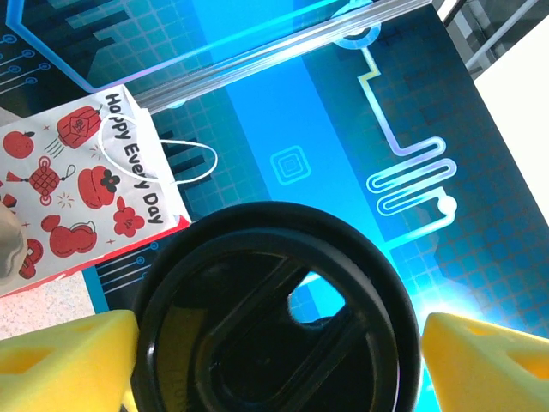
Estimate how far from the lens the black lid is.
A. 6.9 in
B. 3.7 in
B.

